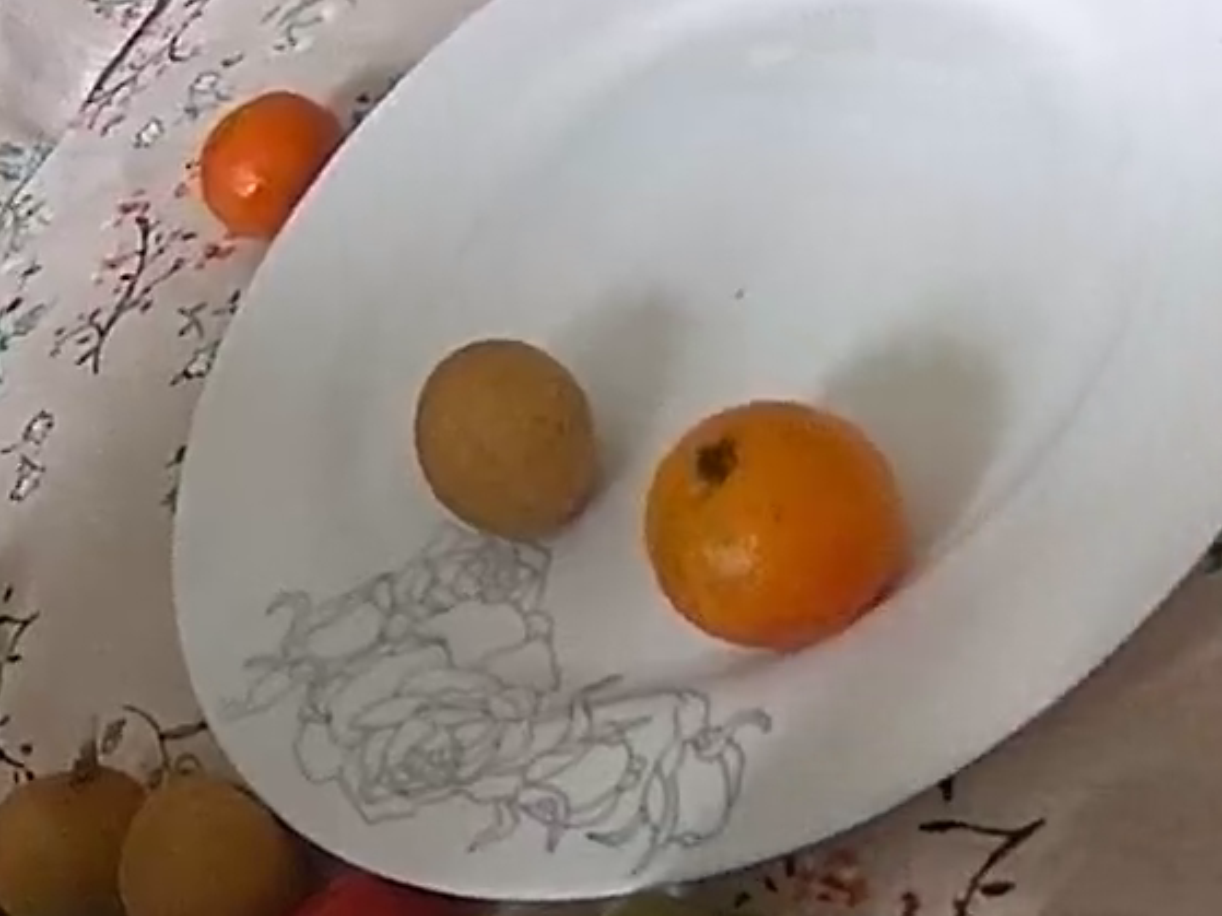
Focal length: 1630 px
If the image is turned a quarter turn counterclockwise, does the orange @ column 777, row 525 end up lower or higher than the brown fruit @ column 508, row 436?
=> higher
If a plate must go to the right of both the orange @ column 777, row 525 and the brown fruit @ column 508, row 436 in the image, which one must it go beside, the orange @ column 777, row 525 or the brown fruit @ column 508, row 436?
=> the orange
